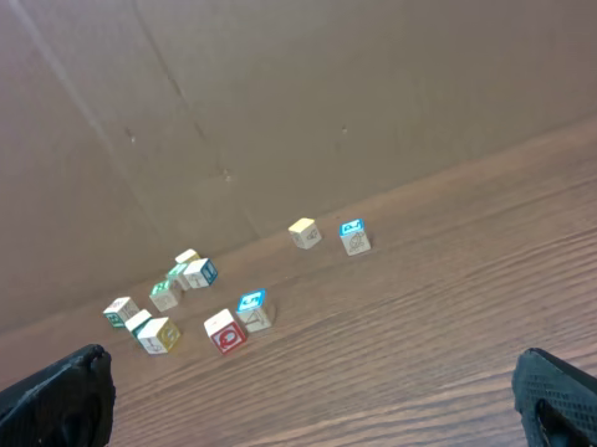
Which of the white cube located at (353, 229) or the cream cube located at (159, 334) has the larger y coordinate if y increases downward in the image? The cream cube
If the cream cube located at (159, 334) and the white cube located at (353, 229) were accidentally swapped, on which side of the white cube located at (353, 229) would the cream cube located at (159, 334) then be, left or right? Right
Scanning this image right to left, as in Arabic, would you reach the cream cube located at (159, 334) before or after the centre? After
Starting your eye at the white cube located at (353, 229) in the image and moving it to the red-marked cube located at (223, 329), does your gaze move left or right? Left
